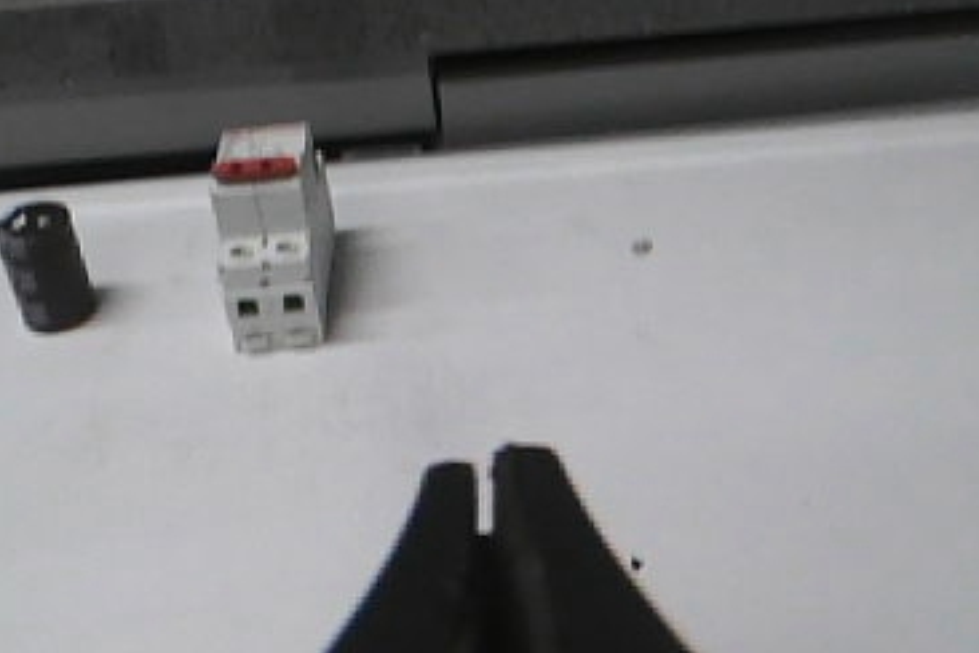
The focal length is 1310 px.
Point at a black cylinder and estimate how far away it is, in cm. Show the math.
Pixel: (38, 242)
Edge pixels: (24, 204), (65, 326)
Apparent size = √((65 - 24)² + (326 - 204)²) = 129 px
Real size ≈ 5.2 cm
Distance = focal length × real size / apparent size = 1310 × 5.2 / 129 = 52.8 cm
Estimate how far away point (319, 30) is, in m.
0.582
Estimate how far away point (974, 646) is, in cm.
37.8
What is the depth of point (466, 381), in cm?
49.1
